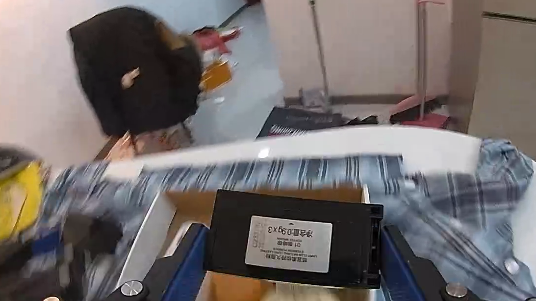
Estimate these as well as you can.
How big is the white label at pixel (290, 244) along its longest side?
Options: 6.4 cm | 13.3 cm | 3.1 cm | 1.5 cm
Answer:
3.1 cm
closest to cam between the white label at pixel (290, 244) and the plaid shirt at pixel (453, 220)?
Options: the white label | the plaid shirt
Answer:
the white label
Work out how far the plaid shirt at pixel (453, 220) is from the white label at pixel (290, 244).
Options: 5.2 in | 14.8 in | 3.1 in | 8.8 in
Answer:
8.8 in
